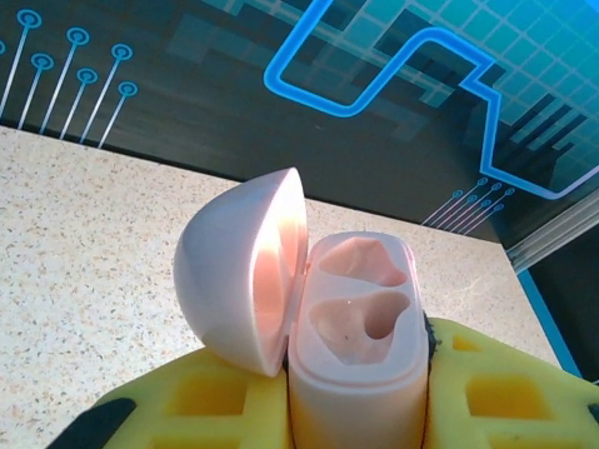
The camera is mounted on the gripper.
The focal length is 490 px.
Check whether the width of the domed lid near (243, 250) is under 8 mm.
Nope.

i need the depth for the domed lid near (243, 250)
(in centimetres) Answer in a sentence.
From the viewpoint of this photo, the domed lid near (243, 250) is 7 cm away.

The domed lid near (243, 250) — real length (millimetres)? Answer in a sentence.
Physically, the domed lid near (243, 250) is about 28 mm in length.

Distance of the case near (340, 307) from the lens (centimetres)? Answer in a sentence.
From where the picture was taken, the case near (340, 307) is about 7 cm away.

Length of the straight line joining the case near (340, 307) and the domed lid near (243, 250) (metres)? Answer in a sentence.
The 3D distance between the case near (340, 307) and the domed lid near (243, 250) comes to 0.02 m.

